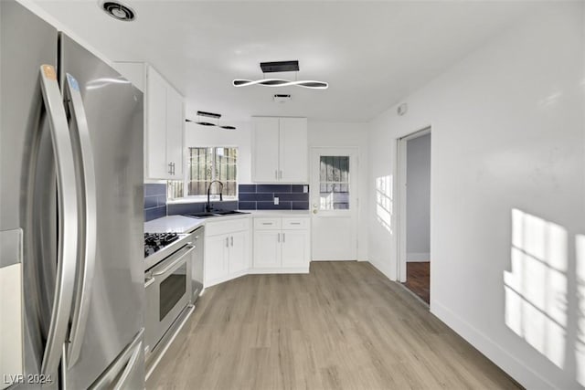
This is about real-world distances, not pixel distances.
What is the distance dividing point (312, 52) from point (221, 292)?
289 cm

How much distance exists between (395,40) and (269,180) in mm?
2746

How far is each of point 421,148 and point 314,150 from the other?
6.36ft

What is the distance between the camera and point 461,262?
7.92 feet

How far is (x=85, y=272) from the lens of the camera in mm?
726

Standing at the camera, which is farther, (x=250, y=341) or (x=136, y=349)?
(x=250, y=341)

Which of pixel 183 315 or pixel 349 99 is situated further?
pixel 349 99

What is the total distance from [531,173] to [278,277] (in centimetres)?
317

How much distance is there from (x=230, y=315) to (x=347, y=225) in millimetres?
2764

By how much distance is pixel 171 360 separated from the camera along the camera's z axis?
2.03 m

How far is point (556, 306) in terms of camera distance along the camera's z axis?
159 centimetres

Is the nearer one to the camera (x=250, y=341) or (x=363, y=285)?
(x=250, y=341)

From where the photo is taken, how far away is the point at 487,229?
83.0 inches

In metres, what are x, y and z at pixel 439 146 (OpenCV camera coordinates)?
(1.53, -0.51, 2.74)

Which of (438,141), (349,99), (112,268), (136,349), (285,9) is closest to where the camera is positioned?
(112,268)

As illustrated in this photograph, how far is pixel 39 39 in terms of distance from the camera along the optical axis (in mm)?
663

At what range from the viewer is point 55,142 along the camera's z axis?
649mm

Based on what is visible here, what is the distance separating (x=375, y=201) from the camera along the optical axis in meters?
4.45

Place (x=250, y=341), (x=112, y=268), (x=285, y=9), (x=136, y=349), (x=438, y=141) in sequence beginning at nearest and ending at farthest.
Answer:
(x=112, y=268) → (x=136, y=349) → (x=285, y=9) → (x=250, y=341) → (x=438, y=141)

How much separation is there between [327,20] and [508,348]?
105 inches

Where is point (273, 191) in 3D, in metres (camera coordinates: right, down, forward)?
(-0.34, -0.07, 4.76)

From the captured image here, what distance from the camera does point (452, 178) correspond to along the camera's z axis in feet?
8.32

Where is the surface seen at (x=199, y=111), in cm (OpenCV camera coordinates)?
(-136, -122, 386)
